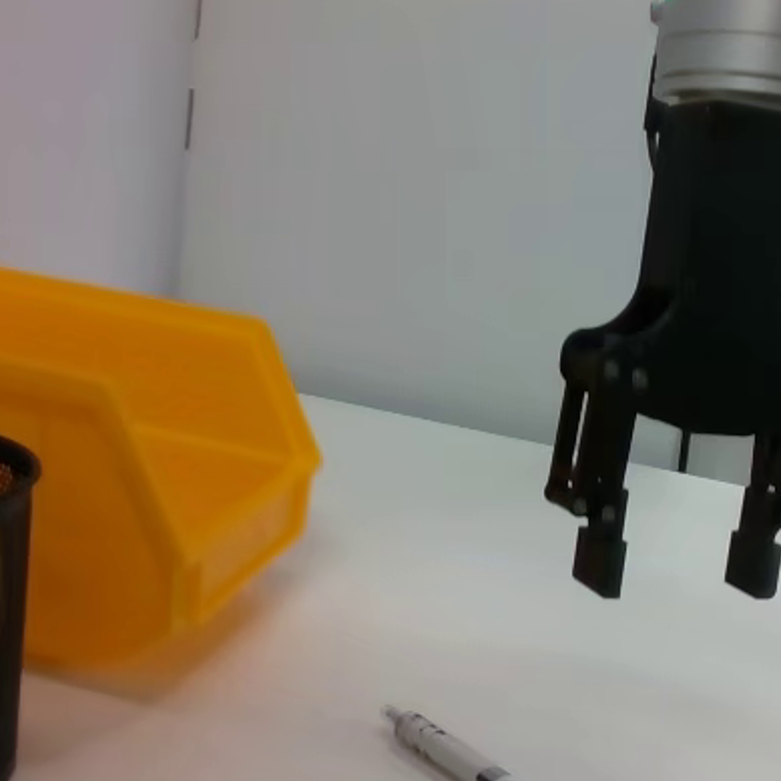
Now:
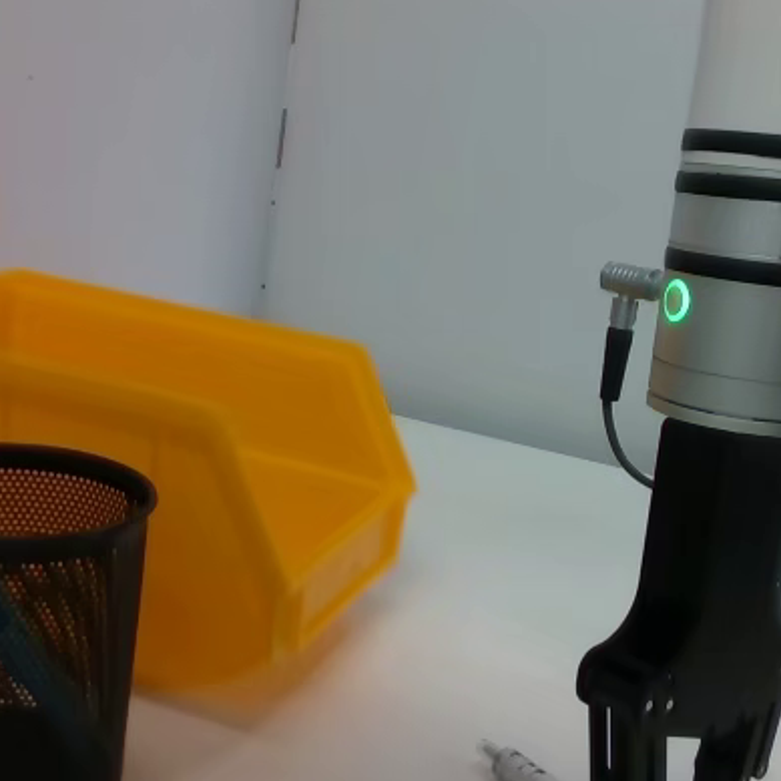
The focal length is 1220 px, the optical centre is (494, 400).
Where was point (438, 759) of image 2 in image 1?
[341, 726]
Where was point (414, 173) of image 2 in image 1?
[325, 153]
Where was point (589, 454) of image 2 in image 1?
[506, 430]
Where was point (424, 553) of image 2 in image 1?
[336, 528]
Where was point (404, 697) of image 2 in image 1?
[310, 668]
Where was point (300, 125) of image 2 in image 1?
[208, 105]
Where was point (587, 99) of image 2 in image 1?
[495, 76]
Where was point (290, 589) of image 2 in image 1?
[186, 561]
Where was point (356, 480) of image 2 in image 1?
[260, 456]
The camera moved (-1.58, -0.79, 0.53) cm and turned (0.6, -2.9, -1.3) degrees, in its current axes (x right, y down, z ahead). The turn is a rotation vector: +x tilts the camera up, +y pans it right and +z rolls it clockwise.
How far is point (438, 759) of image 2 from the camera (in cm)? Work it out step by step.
Same point in image 1: (341, 726)
Lens distortion: small
Corrected for the turn = (341, 726) rotated by (-0.6, 2.9, 1.3) degrees = (396, 735)
Disparity in x = 396 - 438 = -42 px
Pixels from centre = 396 - 494 = -98 px
Depth = (focal length * move right - pixels from centre * move ahead) / disparity = (1220 * (-1.58) - (-98) * 0.53) / (-42) = (-1927.6 - (-51.94)) / (-42) = -1875.66 / (-42) = 44.7 cm
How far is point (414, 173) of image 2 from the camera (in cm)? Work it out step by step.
Same point in image 1: (325, 153)
Lens distortion: small
Corrected for the turn = (325, 153) rotated by (-0.6, 2.9, 1.3) degrees = (393, 165)
Disparity in x = 393 - 414 = -21 px
Pixels from centre = 393 - 494 = -101 px
Depth = (focal length * move right - pixels from centre * move ahead) / disparity = (1220 * (-1.58) - (-101) * 0.53) / (-21) = (-1927.6 - (-53.53)) / (-21) = -1874.07 / (-21) = 89.2 cm
